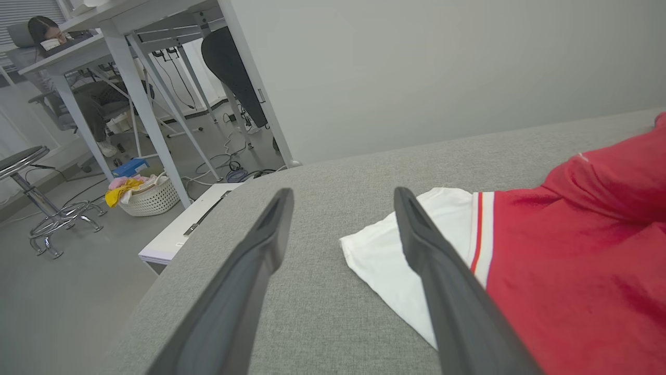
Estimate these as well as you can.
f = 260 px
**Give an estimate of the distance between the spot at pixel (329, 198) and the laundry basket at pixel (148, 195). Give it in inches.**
45.6 inches

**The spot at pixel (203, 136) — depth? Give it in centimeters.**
220.0 centimeters

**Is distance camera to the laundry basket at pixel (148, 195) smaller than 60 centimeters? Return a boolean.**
false

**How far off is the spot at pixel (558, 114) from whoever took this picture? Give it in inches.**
21.7 inches

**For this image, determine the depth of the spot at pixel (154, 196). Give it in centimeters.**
115.3 centimeters

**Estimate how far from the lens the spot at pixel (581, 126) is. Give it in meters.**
0.329 meters

